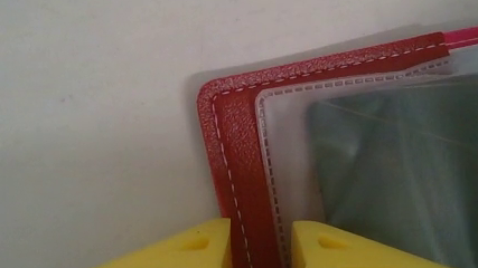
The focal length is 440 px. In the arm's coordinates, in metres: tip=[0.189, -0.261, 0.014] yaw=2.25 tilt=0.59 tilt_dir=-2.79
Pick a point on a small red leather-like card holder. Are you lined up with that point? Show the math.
Small red leather-like card holder: pixel (235, 135)
Spot straight below the gripper: (265, 242)
Gap right in the picture ≈ -0.006 m
Gap up in the picture ≈ 0.023 m
Picture right, in the arm's axes = (cos(yaw), sin(yaw)) = (cos(2.25), sin(2.25)) = (-0.628, 0.778)
Picture up, in the arm's axes = (-sin(yaw), cos(yaw)) = (-0.778, -0.628)
Move = gap right * picture right + gap up * picture up = -0.006 * (-0.628, 0.778) + 0.023 * (-0.778, -0.628) = (-0.014, -0.019) m
New position = tip + move = (0.189, -0.261) + (-0.014, -0.019) = (0.175, -0.280) m
Length of the move = sqrt((-0.014)^2 + (-0.019)^2) = 0.024 m
Lined up (within 0.02 m)? 0.024 >= 0.02, so no
